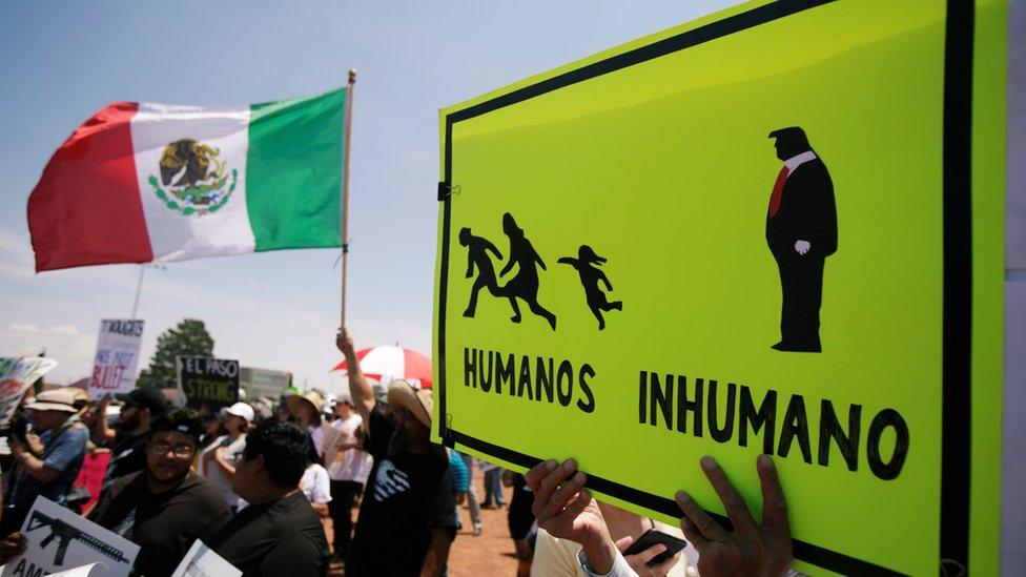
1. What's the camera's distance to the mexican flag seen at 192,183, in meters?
2.969 m
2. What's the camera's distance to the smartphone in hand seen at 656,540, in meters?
1.382 m
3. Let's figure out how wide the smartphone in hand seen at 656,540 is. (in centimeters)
6.5 cm
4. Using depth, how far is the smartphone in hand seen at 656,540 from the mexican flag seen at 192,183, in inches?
94.2 in
